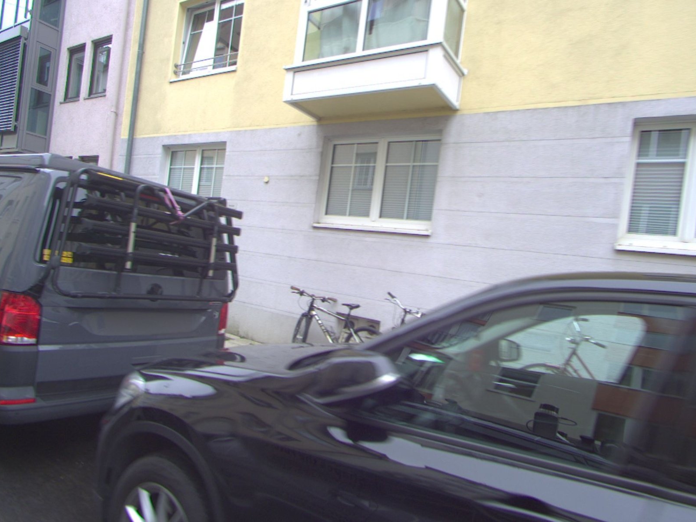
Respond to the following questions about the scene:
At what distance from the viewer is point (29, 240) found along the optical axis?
2760 mm

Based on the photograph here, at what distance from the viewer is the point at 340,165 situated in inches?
252

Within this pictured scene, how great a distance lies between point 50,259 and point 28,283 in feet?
0.84

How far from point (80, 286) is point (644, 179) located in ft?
16.7

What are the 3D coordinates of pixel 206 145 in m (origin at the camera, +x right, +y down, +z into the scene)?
(-2.59, -2.06, 8.11)

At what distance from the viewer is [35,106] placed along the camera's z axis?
12.2m

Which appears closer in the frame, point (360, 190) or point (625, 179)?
point (625, 179)

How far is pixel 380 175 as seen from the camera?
5988 millimetres

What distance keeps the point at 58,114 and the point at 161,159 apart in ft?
15.3

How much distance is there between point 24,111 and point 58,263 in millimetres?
10774

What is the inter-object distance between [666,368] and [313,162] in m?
5.37

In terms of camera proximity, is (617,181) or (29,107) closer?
(617,181)

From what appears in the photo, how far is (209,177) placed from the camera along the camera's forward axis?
319 inches

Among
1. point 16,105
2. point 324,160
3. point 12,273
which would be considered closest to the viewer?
point 12,273

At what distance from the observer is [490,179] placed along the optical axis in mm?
4994

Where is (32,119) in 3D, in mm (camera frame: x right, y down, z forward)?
(-8443, -3641, 12013)

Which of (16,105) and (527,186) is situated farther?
(16,105)

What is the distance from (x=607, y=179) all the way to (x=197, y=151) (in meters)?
6.81

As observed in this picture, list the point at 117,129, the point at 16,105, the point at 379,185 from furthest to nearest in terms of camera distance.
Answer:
the point at 16,105, the point at 117,129, the point at 379,185

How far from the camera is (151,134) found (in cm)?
888

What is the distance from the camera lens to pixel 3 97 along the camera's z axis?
11.3 metres

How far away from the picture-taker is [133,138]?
9.13 m

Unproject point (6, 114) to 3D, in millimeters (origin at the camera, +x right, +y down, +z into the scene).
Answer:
(-8637, -3565, 11367)
